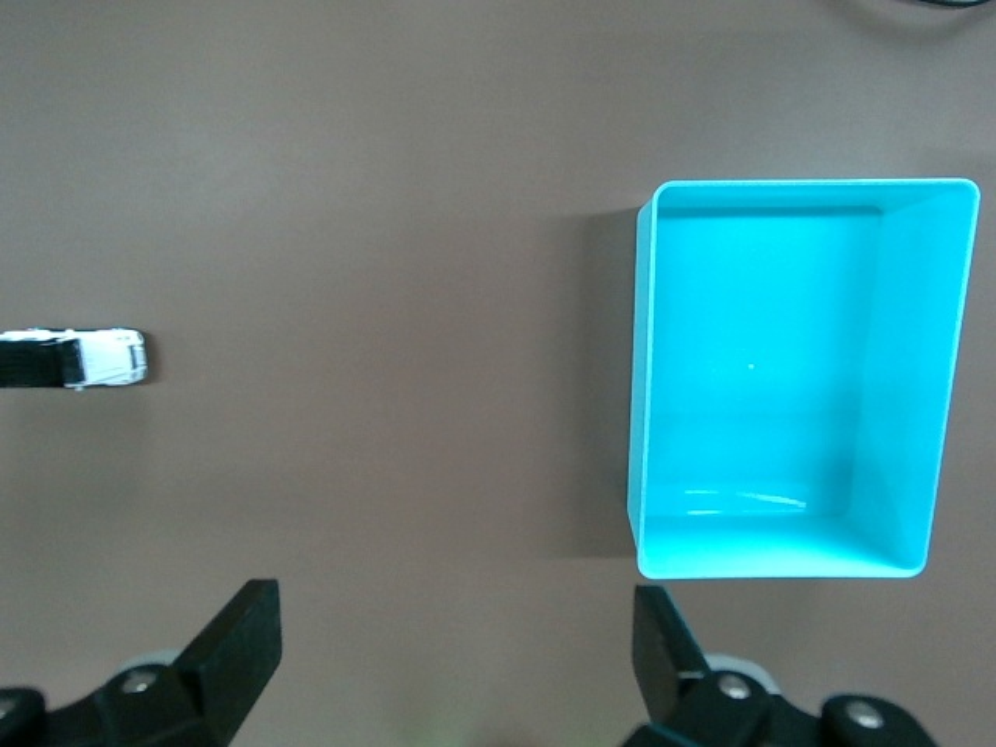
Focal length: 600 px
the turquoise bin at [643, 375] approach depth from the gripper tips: 0.333 meters
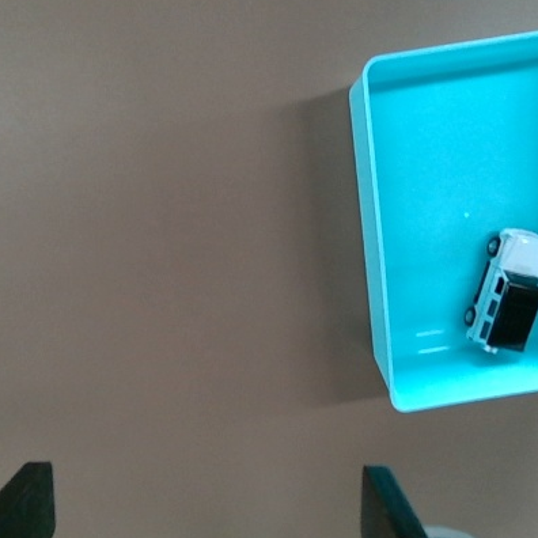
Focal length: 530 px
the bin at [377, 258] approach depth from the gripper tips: 0.334 meters
